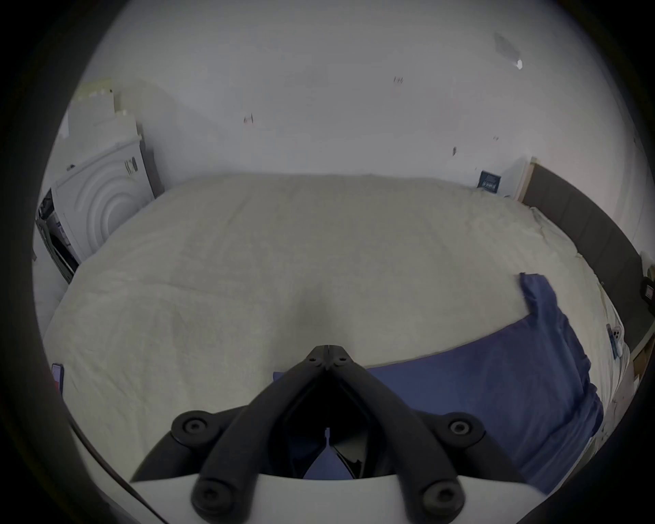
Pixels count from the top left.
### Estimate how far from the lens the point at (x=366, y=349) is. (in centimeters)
21.8 cm.

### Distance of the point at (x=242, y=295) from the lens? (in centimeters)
26.8 cm.

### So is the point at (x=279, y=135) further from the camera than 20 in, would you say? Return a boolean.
True

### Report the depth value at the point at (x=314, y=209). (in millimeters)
487 mm.

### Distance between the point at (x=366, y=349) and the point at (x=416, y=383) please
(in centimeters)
7.4 cm.

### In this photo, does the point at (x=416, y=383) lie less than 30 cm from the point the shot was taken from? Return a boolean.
True

